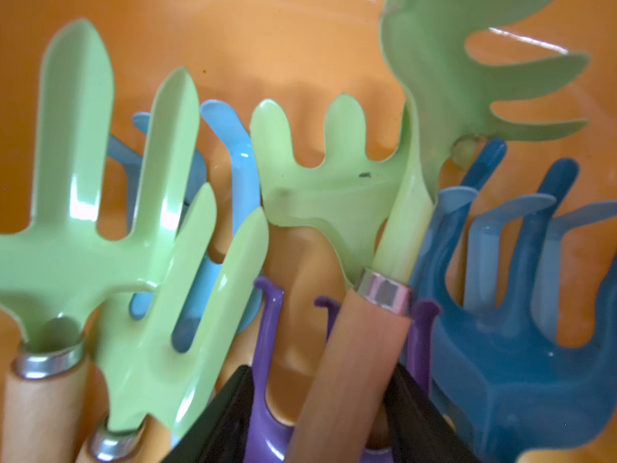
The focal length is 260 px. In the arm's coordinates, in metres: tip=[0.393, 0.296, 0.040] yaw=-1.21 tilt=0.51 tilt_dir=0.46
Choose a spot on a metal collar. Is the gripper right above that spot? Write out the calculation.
Metal collar: pixel (385, 290)
Going straight down, the gripper lands at: (324, 379)
Offset right in the image ~ 0.018 m
Offset up in the image ~ 0.034 m
Image right, in the arm's axes = (cos(yaw), sin(yaw)) = (cos(-1.21), sin(-1.21)) = (0.353, -0.936)
Image up, in the arm's axes = (-sin(yaw), cos(yaw)) = (0.936, 0.353)
Move = offset right * image right + offset up * image up = 0.018 * (0.353, -0.936) + 0.034 * (0.936, 0.353) = (0.038, -0.005) m
Target = tip + move = (0.393, 0.296) + (0.038, -0.005) = (0.431, 0.291) m
Distance to move = sqrt(0.038**2 + (-0.005)**2) = 0.038 m
Lined up (within 0.02 m)? 0.038 >= 0.02, so no
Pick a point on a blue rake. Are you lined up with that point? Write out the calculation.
Blue rake: pixel (524, 381)
Going straight down, the gripper lands at: (324, 379)
Offset right in the image ~ 0.074 m
Offset up in the image ~ -0.001 m
Image right, in the arm's axes = (cos(yaw), sin(yaw)) = (cos(-1.21), sin(-1.21)) = (0.353, -0.936)
Image up, in the arm's axes = (-sin(yaw), cos(yaw)) = (0.936, 0.353)
Move = offset right * image right + offset up * image up = 0.074 * (0.353, -0.936) + (-0.001) * (0.936, 0.353) = (0.025, -0.070) m
Target = tip + move = (0.393, 0.296) + (0.025, -0.070) = (0.418, 0.226) m
Distance to move = sqrt(0.025**2 + (-0.070)**2) = 0.074 m
Lined up (within 0.02 m)? 0.074 >= 0.02, so no
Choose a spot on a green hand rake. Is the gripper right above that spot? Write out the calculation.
Green hand rake: pixel (465, 80)
Going straight down, the gripper lands at: (324, 379)
Offset right in the image ~ 0.049 m
Offset up in the image ~ 0.099 m
Image right, in the arm's axes = (cos(yaw), sin(yaw)) = (cos(-1.21), sin(-1.21)) = (0.353, -0.936)
Image up, in the arm's axes = (-sin(yaw), cos(yaw)) = (0.936, 0.353)
Move = offset right * image right + offset up * image up = 0.049 * (0.353, -0.936) + 0.099 * (0.936, 0.353) = (0.110, -0.011) m
Target = tip + move = (0.393, 0.296) + (0.110, -0.011) = (0.503, 0.285) m
Distance to move = sqrt(0.110**2 + (-0.011)**2) = 0.111 m
Lined up (within 0.02 m)? 0.111 >= 0.02, so no
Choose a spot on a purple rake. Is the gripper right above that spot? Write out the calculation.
Purple rake: pixel (260, 386)
Going straight down, the gripper lands at: (324, 379)
Offset right in the image ~ -0.025 m
Offset up in the image ~ -0.008 m
Image right, in the arm's axes = (cos(yaw), sin(yaw)) = (cos(-1.21), sin(-1.21)) = (0.353, -0.936)
Image up, in the arm's axes = (-sin(yaw), cos(yaw)) = (0.936, 0.353)
Move = offset right * image right + offset up * image up = -0.025 * (0.353, -0.936) + (-0.008) * (0.936, 0.353) = (-0.016, 0.021) m
Target = tip + move = (0.393, 0.296) + (-0.016, 0.021) = (0.377, 0.317) m
Distance to move = sqrt((-0.016)**2 + 0.021**2) = 0.026 m
Lined up (within 0.02 m)? 0.026 >= 0.02, so no
